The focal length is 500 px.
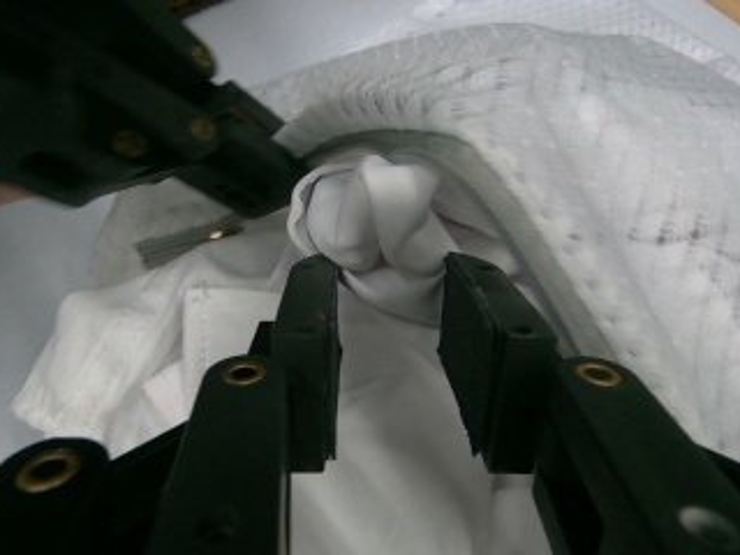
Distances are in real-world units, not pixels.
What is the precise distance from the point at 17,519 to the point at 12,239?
163mm

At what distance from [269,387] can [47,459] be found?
1.10 inches

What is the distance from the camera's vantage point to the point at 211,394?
66 millimetres

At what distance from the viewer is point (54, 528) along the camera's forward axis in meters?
0.050

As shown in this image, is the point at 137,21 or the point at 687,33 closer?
the point at 137,21

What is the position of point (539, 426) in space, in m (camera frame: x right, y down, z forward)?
(0.025, 0.022, 0.076)

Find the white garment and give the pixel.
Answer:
[375,227]

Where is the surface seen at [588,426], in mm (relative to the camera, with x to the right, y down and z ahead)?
(26, 18, 62)

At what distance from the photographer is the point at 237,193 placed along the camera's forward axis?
0.390 ft

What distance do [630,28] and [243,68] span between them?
19.7cm

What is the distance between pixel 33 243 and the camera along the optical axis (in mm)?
178

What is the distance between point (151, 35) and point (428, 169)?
0.238 ft

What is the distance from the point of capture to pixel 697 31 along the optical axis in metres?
0.275

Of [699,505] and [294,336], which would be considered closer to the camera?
[699,505]

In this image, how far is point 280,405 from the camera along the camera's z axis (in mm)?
65

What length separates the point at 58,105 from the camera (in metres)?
0.089

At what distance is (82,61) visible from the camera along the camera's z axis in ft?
0.299

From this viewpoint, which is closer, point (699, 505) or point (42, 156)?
point (699, 505)
